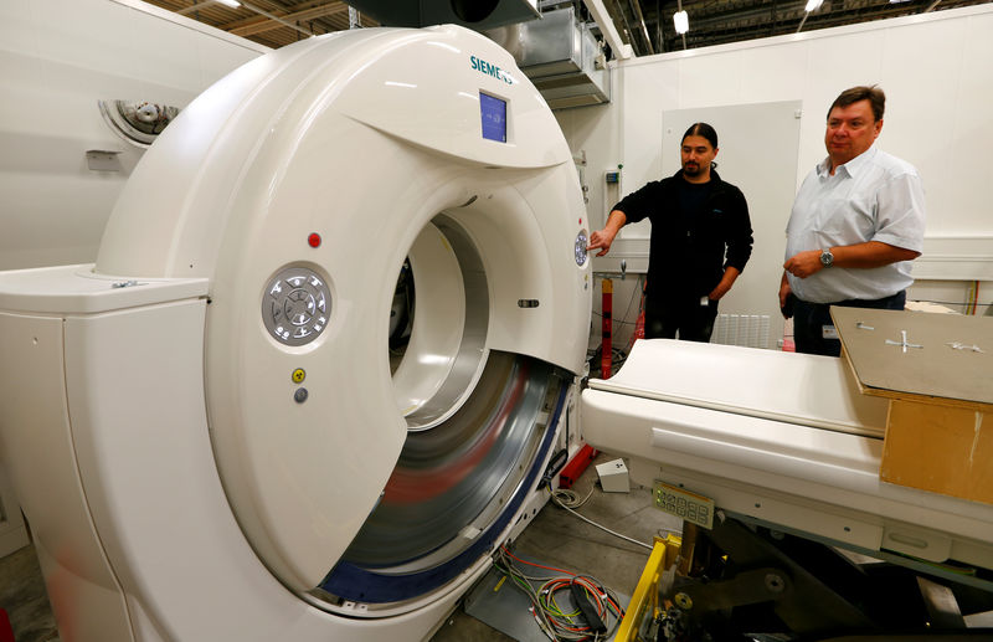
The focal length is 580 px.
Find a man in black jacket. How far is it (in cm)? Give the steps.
Position in the image: (688, 240)
Edges: (680, 337), (698, 123)
Span in the image = √((698 - 680)² + (337 - 123)²) = 215 px
Physical span ≈ 95.3 cm
Depth = focal length · physical span / span in the image = 580 · 95.3 / 215 = 257.1 cm
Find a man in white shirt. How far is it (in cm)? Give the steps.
Position in the image: (852, 225)
Edges: (824, 354), (879, 88)
Span in the image = √((879 - 824)² + (354 - 88)²) = 272 px
Physical span ≈ 100.2 cm
Depth = focal length · physical span / span in the image = 580 · 100.2 / 272 = 213.7 cm
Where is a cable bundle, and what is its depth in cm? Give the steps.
Position in the image: (555, 611)
Edges: (493, 560), (615, 628)
Span in the image = √((615 - 493)² + (628 - 560)²) = 140 px
Physical span ≈ 42.7 cm
Depth = focal length · physical span / span in the image = 580 · 42.7 / 140 = 176.9 cm
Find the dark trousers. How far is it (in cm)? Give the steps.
Position in the image: (822, 318)
Edges: (793, 335), (906, 293)
Span in the image = √((906 - 793)² + (335 - 293)²) = 121 px
Physical span ≈ 47.9 cm
Depth = focal length · physical span / span in the image = 580 · 47.9 / 121 = 229.6 cm
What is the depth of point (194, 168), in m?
1.076
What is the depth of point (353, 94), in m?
1.119
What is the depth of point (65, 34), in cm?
184.1
